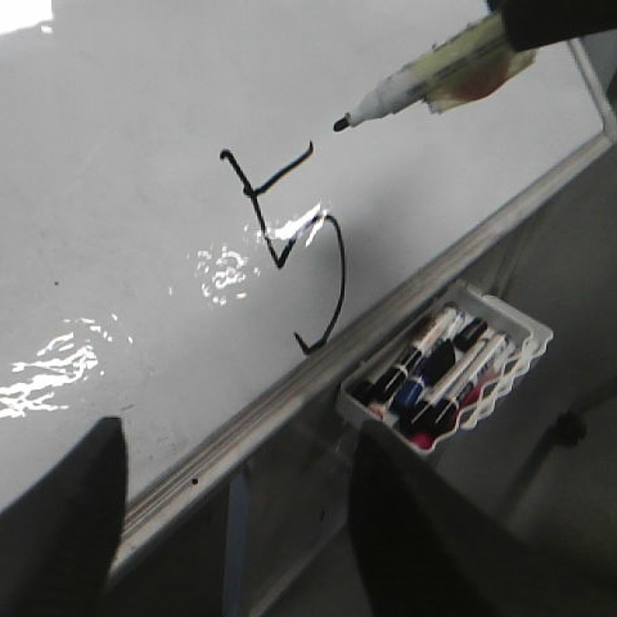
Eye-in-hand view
(1) How should the gripper move sideways to get away from the marker located at (414,88): to the left or to the right?
Solution: Left
(2) Which horizontal direction in the frame should the gripper slide to line up with the whiteboard located at (23,193)?
Solution: Left
(3) Quick one: in the image, is the whiteboard located at (23,193) down or up from the marker located at (414,88)?
Solution: Down
